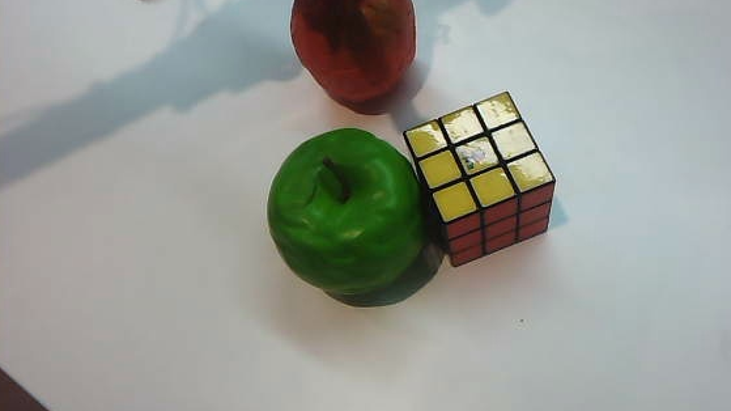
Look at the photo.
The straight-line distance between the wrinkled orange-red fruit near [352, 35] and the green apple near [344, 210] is 105 mm.
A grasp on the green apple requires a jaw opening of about 74 mm.
